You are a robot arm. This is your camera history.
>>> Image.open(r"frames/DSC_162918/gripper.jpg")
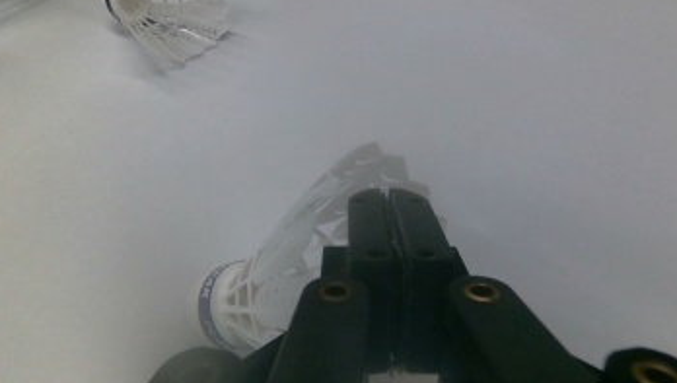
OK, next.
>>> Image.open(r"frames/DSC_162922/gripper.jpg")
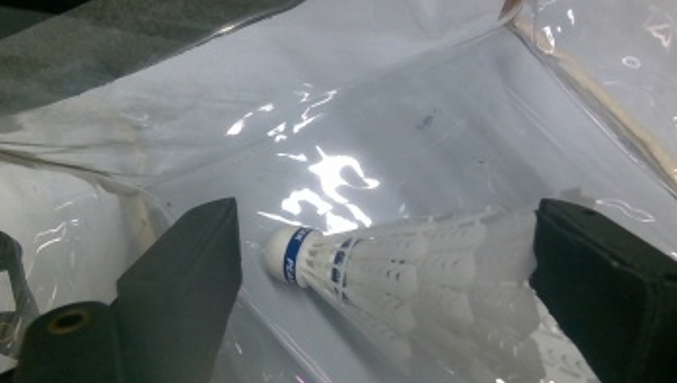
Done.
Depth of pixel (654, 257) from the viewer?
7.1 centimeters
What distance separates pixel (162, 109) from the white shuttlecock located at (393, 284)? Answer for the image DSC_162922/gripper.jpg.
17.6 centimeters
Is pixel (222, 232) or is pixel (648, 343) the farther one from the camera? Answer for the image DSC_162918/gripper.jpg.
Pixel (222, 232)
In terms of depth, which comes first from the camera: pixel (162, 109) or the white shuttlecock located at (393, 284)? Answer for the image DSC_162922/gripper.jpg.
The white shuttlecock located at (393, 284)
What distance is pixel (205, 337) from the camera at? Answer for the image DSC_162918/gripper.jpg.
13.0 centimeters
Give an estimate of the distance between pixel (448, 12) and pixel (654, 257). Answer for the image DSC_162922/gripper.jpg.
22.1 centimeters
